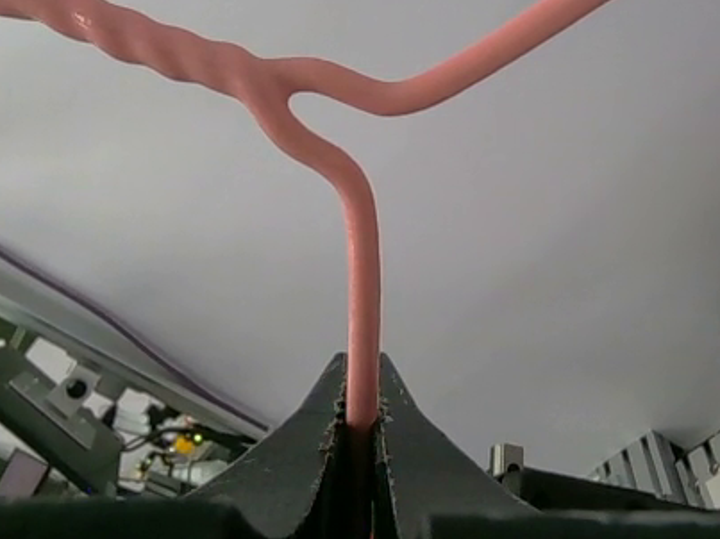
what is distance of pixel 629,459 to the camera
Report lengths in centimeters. Estimated at 81.6 cm.
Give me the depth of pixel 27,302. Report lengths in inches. Around 30.9 in.
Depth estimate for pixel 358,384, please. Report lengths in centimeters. 11.8 cm.
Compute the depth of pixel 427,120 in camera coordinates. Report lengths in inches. Its depth is about 24.9 in.
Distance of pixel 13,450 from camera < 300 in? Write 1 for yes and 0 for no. 1
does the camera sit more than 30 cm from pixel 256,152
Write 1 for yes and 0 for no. 1
